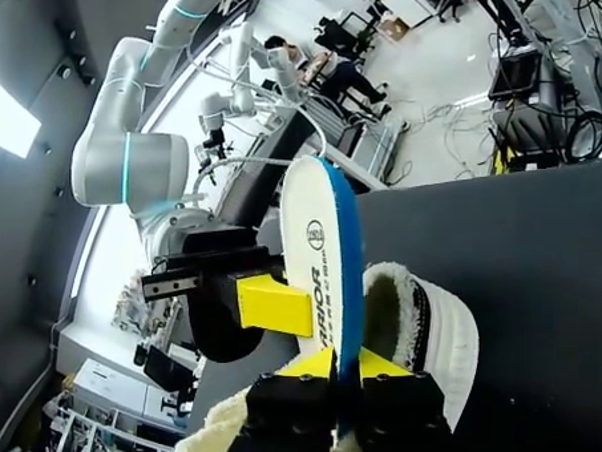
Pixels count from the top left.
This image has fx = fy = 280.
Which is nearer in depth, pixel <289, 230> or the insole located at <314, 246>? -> insole located at <314, 246>
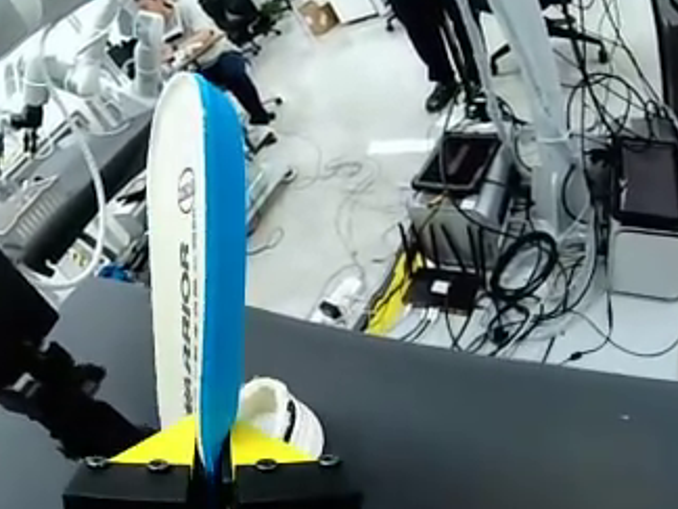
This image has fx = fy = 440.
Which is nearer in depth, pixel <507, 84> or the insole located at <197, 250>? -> insole located at <197, 250>
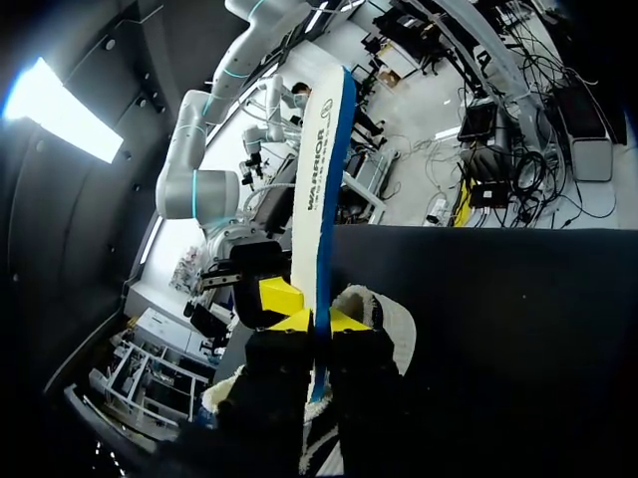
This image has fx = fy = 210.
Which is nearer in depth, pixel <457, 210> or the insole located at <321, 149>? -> insole located at <321, 149>
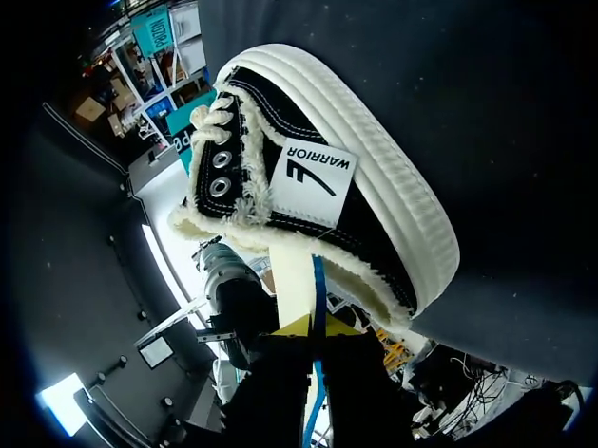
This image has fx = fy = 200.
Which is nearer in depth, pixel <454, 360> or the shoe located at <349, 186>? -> shoe located at <349, 186>
